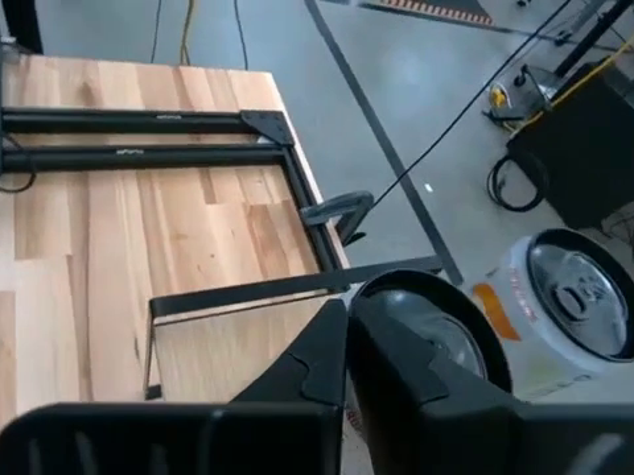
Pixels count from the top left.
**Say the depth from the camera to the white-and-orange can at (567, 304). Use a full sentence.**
The z-distance from the camera to the white-and-orange can at (567, 304) is 0.152m.

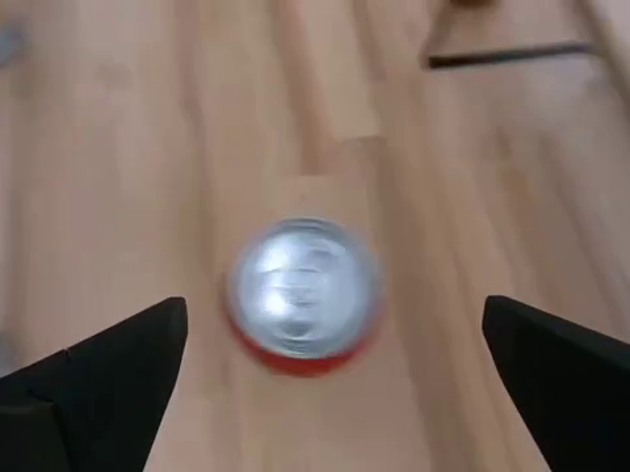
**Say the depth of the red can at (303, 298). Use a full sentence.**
The z-distance from the camera to the red can at (303, 298) is 0.157m.

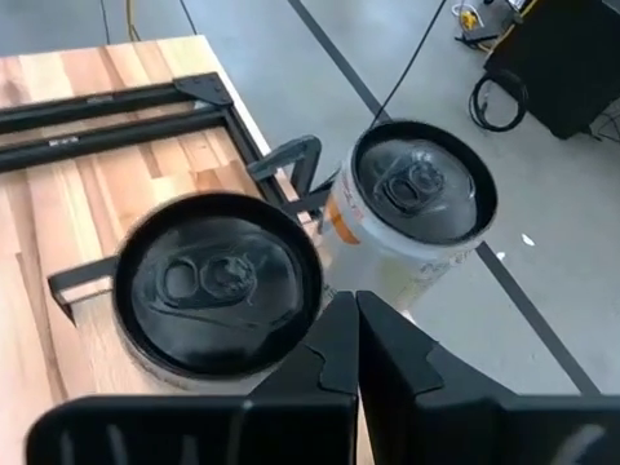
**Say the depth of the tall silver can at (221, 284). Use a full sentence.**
The z-distance from the camera to the tall silver can at (221, 284) is 0.121m.

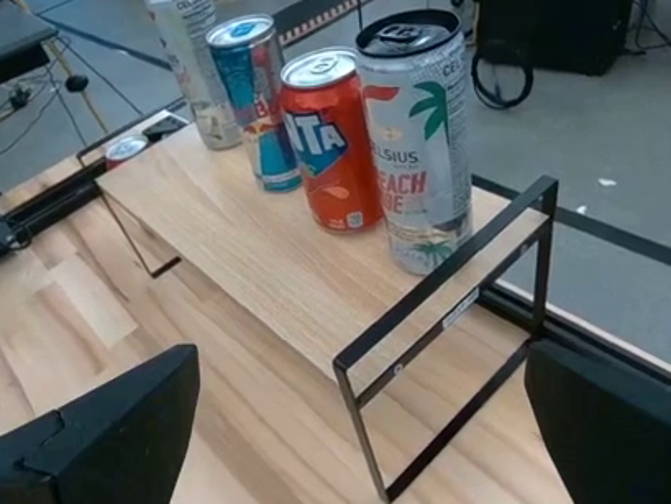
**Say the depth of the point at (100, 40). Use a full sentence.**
The z-distance from the camera to the point at (100, 40) is 4.130m.

